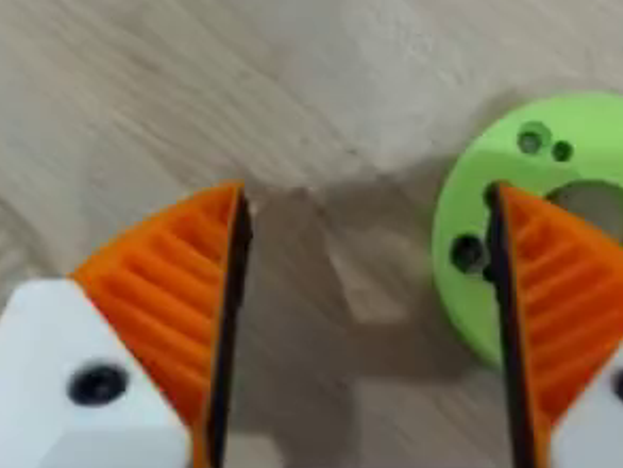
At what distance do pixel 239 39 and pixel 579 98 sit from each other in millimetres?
111

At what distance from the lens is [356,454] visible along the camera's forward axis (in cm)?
24.9

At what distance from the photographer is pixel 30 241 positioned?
0.266 meters

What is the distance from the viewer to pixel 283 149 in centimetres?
25.3

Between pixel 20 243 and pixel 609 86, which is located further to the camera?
pixel 20 243

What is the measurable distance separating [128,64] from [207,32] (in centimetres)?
2.9

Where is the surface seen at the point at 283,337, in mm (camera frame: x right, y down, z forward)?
(-9, 33, 252)

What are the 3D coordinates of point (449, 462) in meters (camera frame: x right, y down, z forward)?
(0.043, 0.071, 0.244)

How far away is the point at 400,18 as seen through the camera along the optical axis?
24.8cm

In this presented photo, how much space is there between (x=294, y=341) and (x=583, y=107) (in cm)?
11.4

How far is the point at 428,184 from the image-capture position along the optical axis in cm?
24.5

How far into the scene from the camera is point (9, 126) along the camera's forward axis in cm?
26.8

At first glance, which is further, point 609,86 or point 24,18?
point 24,18

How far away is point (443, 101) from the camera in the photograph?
24.5cm

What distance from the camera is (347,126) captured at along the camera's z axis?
0.250 m

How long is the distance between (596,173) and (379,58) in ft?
0.255

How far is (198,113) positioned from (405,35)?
72mm

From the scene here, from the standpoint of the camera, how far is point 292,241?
0.252m

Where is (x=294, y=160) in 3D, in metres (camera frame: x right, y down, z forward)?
(-0.005, -0.024, 0.252)

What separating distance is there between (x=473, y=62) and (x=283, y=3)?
0.214 ft

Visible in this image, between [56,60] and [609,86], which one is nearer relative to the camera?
[609,86]

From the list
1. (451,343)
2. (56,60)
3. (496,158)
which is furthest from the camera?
(56,60)

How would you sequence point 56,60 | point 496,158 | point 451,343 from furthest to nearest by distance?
point 56,60 → point 451,343 → point 496,158
